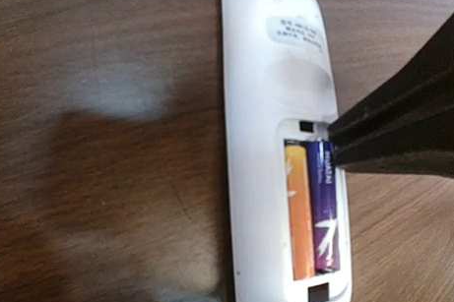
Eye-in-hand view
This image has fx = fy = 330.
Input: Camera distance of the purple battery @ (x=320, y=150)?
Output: 10.9 centimeters
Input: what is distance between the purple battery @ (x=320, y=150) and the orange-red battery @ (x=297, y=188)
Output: 1.6 centimeters
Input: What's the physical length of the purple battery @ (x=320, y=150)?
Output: 4.4 centimeters
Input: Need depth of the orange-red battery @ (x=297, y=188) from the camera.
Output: 10.4 centimeters
